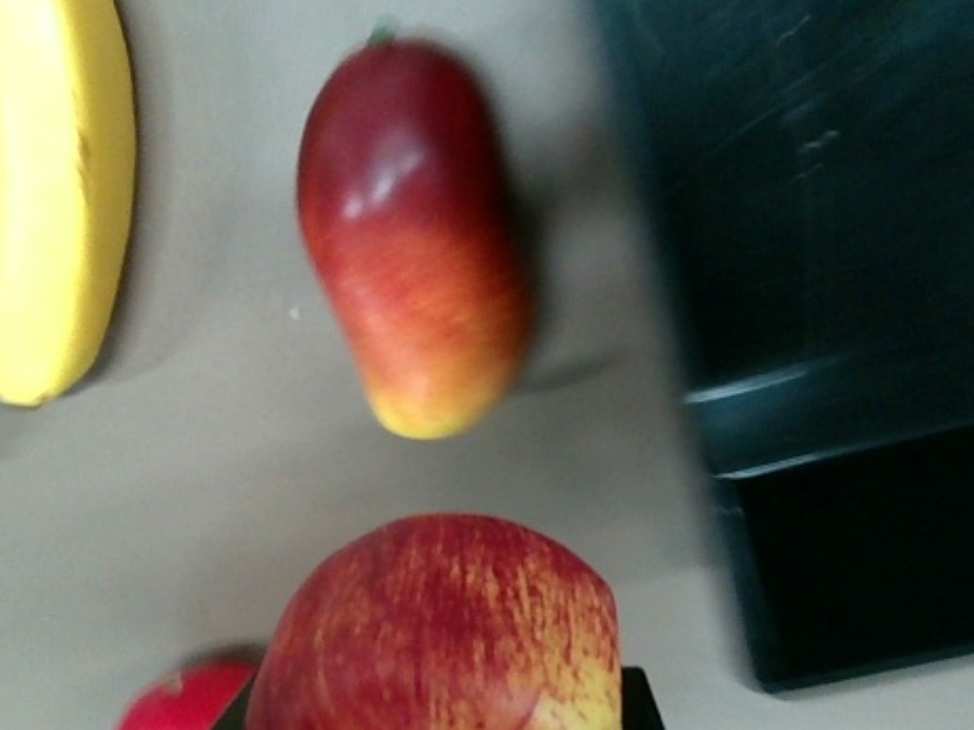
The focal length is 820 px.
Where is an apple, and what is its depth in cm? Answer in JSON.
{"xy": [434, 720], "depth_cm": 12.0}
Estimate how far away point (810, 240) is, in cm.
27.0
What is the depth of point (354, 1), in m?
0.246
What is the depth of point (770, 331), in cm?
28.3
